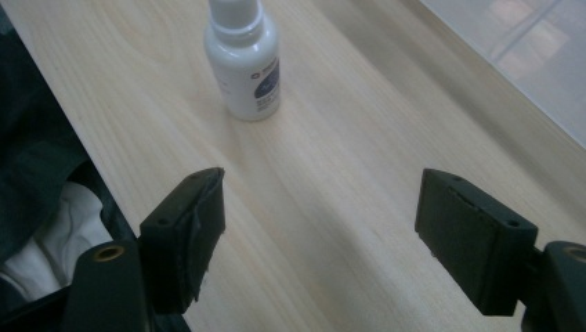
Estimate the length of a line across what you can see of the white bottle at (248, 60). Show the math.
True size ≈ 2.8 cm
Opposite edges: (209, 60), (278, 60)
Size in pixels = 278 - 209 = 69 px
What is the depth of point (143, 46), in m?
0.18
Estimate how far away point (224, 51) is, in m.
0.12
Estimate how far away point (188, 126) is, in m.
0.16
